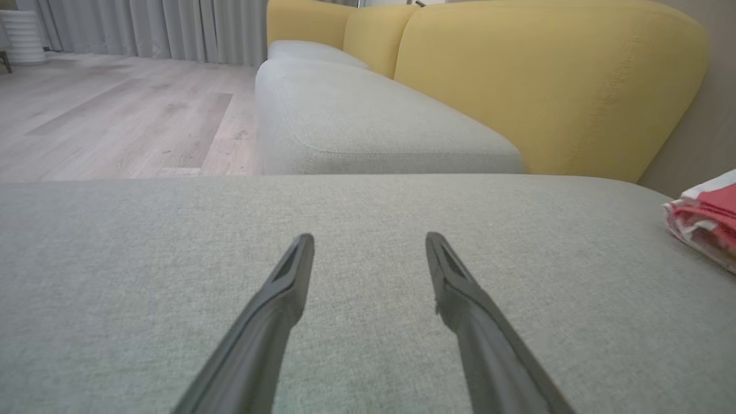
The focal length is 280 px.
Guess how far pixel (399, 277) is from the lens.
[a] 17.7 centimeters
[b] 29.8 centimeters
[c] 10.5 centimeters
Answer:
a
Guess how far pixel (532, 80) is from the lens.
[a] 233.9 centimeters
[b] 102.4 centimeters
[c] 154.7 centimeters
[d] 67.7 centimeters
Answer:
d
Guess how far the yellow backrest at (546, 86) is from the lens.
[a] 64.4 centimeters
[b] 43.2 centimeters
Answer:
a
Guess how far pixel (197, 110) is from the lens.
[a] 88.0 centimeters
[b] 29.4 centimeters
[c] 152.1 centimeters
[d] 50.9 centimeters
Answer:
c
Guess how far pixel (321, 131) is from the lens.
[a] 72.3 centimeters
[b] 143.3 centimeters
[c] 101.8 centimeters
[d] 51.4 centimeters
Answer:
d
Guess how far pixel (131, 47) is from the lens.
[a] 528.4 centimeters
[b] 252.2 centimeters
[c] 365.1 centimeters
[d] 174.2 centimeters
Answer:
b
